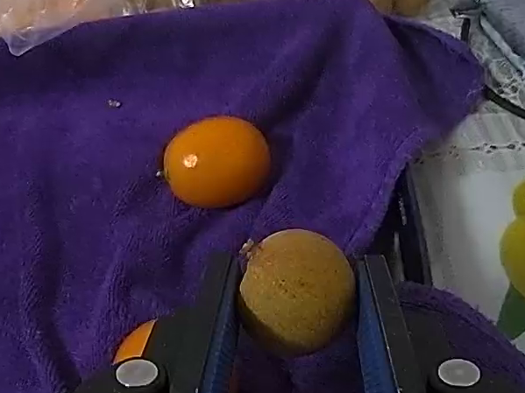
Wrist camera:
If the round yellow-brown fruit at (298, 305) and the kumquat got mixed up and traded places, where would the kumquat sit relative to the round yellow-brown fruit at (298, 305) afterward, right or left? -> Right
To make the round yellow-brown fruit at (298, 305) as far from the camera as the kumquat, which way would the round yellow-brown fruit at (298, 305) need to move, away from the camera or toward the camera? -> Away from the camera
An arrow in the image starts at the kumquat and ends at the round yellow-brown fruit at (298, 305). Ignoring vertical movement, which way does it point, right or left? -> Right
Using screen coordinates where y increases downward, is the dy needed to move a cursor from the kumquat to the round yellow-brown fruit at (298, 305) negative or positive? -> Positive
